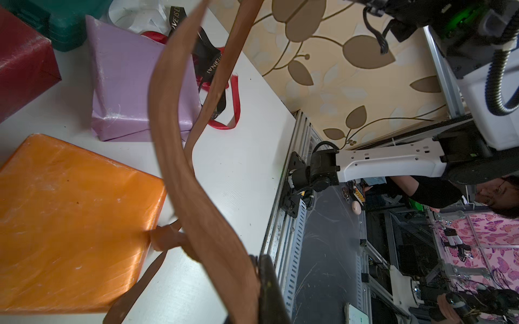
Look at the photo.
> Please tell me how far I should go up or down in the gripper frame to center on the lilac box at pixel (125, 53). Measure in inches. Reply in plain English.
Move 4.0in up.
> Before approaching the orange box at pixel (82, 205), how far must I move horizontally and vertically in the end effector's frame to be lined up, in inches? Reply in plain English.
You'd move 6.9in left and 1.1in down.
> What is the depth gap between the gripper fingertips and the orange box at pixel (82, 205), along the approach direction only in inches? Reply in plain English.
Estimated 3.1in.
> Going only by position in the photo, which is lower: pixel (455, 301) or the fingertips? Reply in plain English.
In the photo, pixel (455, 301) appears lower than the fingertips.
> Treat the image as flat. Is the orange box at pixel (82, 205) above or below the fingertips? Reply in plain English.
The orange box at pixel (82, 205) appears above the fingertips in the image.
